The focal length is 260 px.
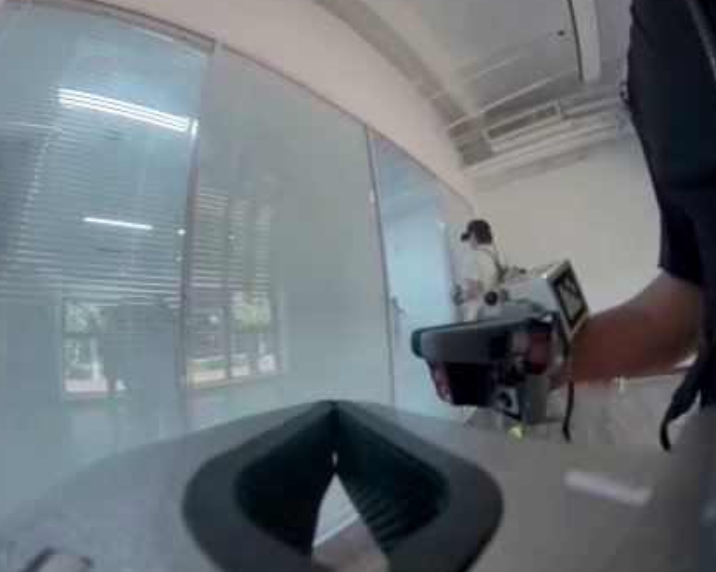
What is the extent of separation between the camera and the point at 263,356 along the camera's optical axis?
0.863 metres

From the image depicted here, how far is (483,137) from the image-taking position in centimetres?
280.3

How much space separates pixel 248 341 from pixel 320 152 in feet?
3.108

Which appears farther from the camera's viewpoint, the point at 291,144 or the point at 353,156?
the point at 353,156

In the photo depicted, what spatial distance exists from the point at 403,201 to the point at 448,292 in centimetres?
81.4

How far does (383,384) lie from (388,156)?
1433mm

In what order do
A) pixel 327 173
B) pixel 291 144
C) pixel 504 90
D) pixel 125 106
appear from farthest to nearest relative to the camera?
1. pixel 504 90
2. pixel 327 173
3. pixel 291 144
4. pixel 125 106

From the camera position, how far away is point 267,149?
962mm

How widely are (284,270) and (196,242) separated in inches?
13.55

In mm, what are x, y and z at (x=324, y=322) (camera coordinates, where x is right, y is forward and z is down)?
(-139, 1087, 153)

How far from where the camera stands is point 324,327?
3.558 feet

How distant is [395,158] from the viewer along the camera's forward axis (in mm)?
1742

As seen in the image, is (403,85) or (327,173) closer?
(327,173)

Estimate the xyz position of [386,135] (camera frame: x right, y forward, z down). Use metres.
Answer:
(0.223, 1.696, -1.055)

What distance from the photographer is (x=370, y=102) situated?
162.3 cm

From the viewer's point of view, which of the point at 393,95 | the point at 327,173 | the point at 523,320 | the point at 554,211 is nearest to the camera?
the point at 523,320

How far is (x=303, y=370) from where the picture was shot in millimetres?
982

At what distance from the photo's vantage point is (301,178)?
1087mm

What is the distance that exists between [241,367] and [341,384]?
48.2 cm

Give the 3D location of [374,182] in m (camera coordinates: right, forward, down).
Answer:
(0.106, 1.490, -0.612)

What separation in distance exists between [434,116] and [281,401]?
316.9 centimetres

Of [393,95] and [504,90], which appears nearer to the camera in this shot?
[393,95]

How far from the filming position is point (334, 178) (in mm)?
1243
